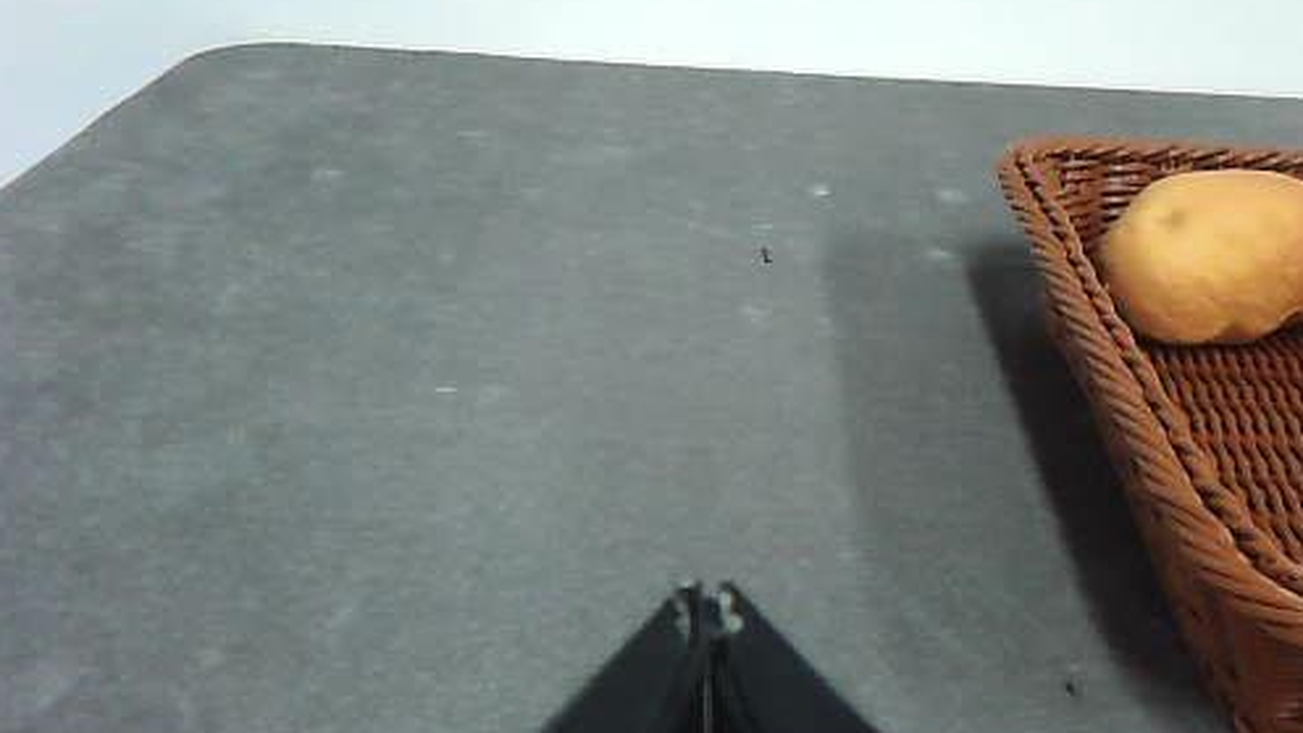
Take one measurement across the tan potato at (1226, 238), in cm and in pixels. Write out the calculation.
Real span ~ 6.1 cm
Endpoints: (1226, 172), (1226, 342)
Span in the image = 342 - 172 = 170 px
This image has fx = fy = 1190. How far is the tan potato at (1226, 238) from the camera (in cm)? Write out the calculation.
Depth = focal length * real span / span in the image = 1190 * 6.1 / 170 = 42.7 cm
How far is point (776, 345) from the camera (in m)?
0.429
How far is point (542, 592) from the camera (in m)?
0.307
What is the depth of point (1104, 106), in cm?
70.1
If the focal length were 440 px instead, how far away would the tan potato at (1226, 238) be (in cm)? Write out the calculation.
Depth = focal length * real span / span in the image = 440 * 6.1 / 170 = 15.8 cm
